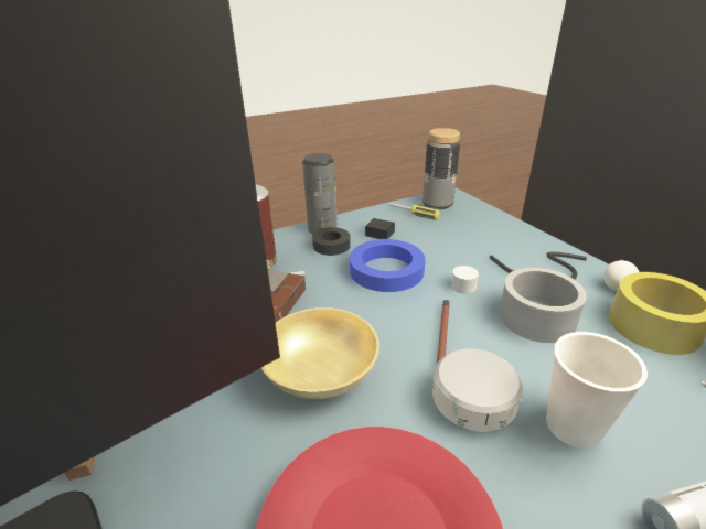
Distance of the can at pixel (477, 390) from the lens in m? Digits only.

0.414

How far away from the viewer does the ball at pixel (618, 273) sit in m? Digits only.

0.583

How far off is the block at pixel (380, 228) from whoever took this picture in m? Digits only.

0.735

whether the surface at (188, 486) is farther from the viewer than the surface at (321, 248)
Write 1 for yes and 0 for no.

0

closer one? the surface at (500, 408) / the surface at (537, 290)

surface at (500, 408)

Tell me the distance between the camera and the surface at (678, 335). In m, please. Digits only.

0.485

